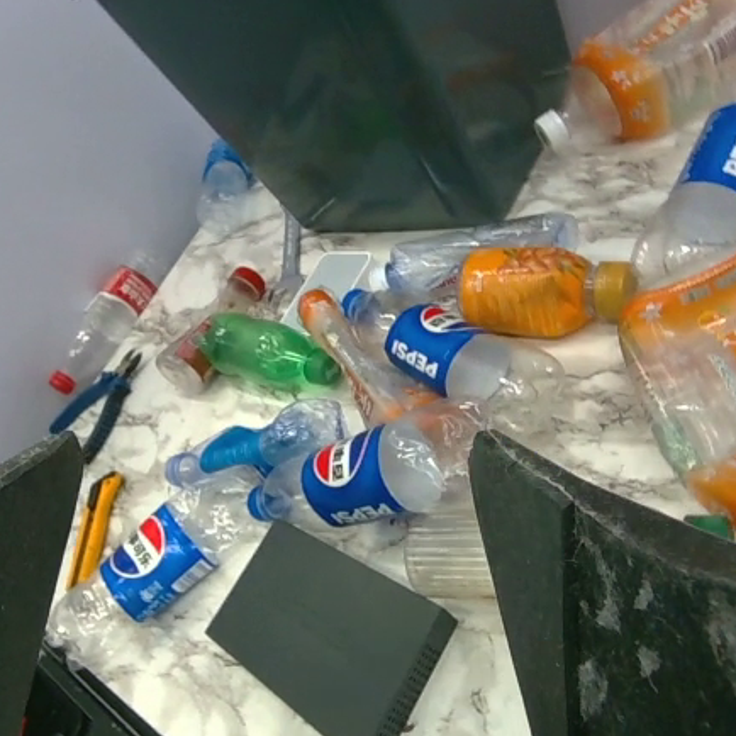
Prompt: To push the blue-labelled bottle at (713, 207) off the nearer of the photo's left and right edges, which side of it do I poke, left or right?
Response: Left.

Prompt: Judging by the camera image, is 'the gripper is not to the right of the small orange bottle at (521, 292)' false or true?
Response: True.

Prompt: To push the blue-labelled bottle at (713, 207) away from the gripper, which side of it should your hand go on, right or left, as seen from the camera?
Response: Left.

Prompt: Which way does the small orange bottle at (521, 292) travel if it's shoved inward, toward the photo's middle, left or right?
Response: Left.

